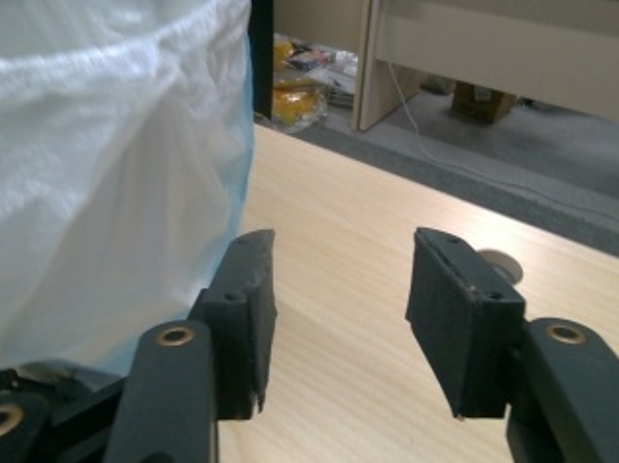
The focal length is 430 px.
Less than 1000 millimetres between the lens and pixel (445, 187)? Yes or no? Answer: No.
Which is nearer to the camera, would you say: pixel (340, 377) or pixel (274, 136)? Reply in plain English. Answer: When pixel (340, 377) and pixel (274, 136) are compared by distance to the camera, the closer is pixel (340, 377).
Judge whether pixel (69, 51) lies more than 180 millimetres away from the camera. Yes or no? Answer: Yes.
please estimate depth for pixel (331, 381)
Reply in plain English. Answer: The range from the camera to pixel (331, 381) is 319 millimetres.
